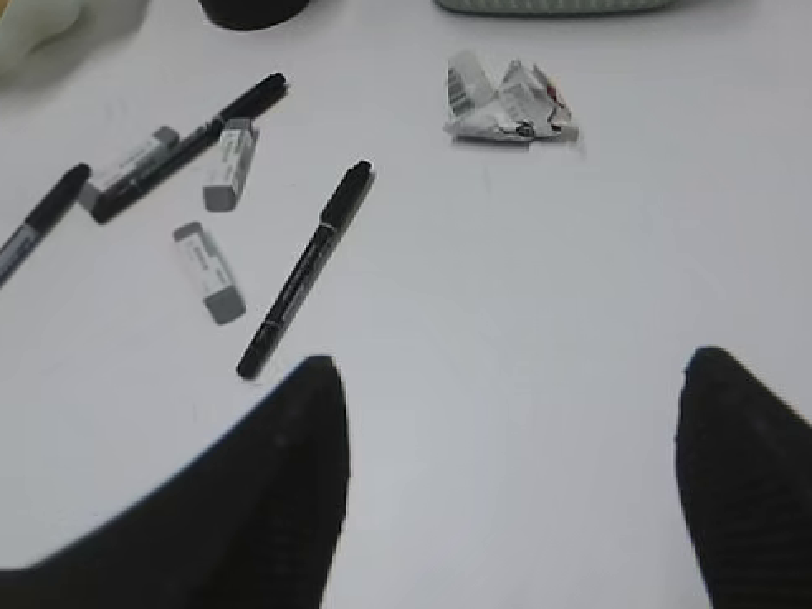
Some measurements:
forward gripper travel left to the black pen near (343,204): 29.5 cm
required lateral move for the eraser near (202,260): left
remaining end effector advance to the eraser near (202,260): 26.8 cm
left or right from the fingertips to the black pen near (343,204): left
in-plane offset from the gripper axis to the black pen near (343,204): 8.4 cm left and 8.0 cm down
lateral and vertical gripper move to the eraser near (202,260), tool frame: 15.0 cm left and 9.8 cm down
